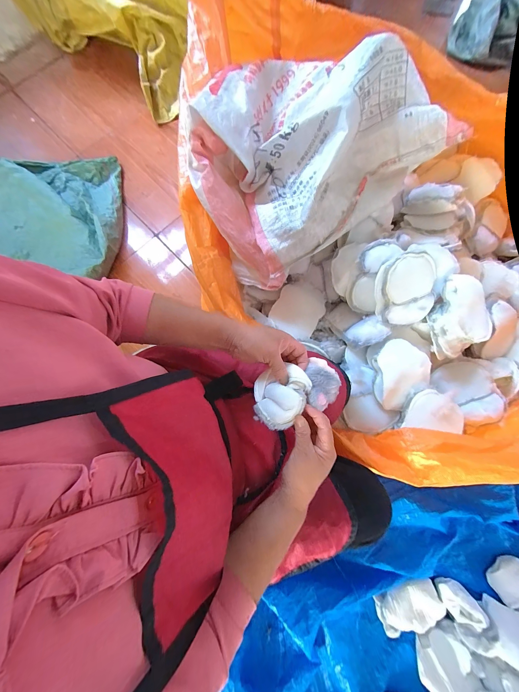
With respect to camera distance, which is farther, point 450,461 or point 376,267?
point 376,267

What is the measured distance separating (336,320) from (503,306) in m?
0.51

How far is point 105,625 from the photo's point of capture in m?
0.14

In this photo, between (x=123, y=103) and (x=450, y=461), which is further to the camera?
(x=123, y=103)

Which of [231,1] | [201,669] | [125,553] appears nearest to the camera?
[125,553]

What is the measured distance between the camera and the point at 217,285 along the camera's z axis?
60.8 cm

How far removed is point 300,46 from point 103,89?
108.5 centimetres

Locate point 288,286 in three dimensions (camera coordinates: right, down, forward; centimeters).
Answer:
(8.7, -18.0, 71.5)

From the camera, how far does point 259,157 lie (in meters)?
0.55

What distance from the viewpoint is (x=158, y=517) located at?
0.668 ft

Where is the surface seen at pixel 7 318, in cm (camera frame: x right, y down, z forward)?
(-18.9, -2.0, 17.7)

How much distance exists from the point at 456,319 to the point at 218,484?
23.87 inches

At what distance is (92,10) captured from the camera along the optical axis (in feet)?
3.07

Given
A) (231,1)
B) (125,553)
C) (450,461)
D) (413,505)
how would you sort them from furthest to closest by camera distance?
(413,505)
(231,1)
(450,461)
(125,553)

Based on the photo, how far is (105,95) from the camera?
3.716ft

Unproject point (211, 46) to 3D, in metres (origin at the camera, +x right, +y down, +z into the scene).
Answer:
(-0.104, -0.656, 0.518)

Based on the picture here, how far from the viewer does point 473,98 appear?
2.024ft

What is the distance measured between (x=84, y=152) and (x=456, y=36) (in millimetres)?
1867

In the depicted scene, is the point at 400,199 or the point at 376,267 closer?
the point at 376,267

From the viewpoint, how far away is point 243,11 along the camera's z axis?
1.760 feet

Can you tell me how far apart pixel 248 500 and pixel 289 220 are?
56.0cm

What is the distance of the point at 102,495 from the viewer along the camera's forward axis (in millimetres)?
167

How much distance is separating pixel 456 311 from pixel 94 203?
1.32 m
